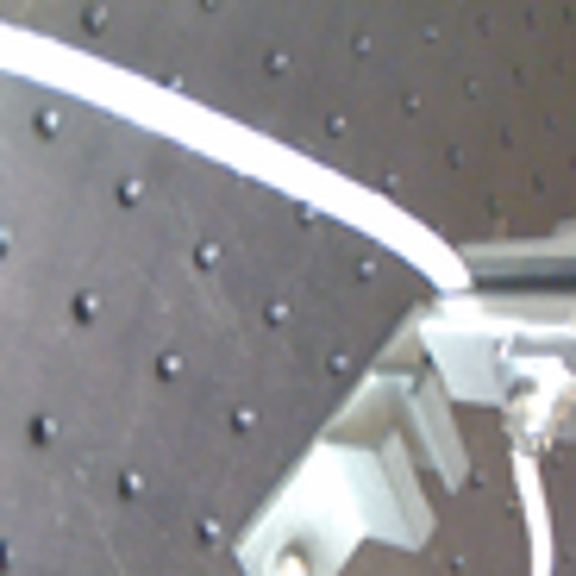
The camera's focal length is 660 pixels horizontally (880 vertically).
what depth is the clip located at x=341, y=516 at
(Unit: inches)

7.5 inches

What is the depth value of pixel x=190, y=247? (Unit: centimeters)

17.1 centimeters

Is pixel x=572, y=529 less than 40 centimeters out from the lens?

Yes

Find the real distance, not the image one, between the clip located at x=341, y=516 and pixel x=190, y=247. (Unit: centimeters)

7.5 centimeters

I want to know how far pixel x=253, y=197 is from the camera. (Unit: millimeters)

183 millimeters

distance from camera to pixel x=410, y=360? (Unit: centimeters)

20.6 centimeters

